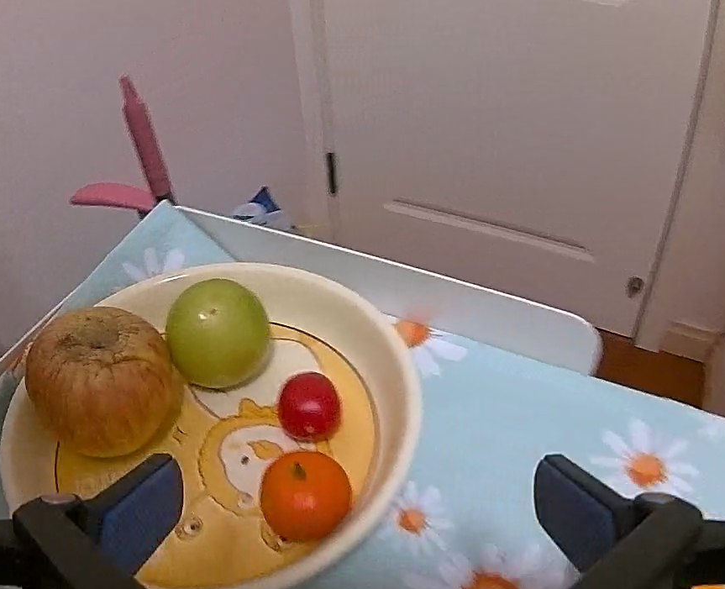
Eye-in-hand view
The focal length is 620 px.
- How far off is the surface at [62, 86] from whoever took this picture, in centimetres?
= 78.0
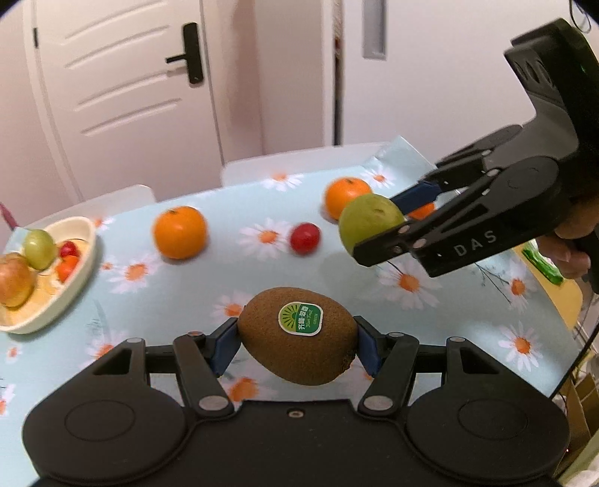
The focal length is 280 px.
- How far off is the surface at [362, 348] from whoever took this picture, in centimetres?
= 12.0
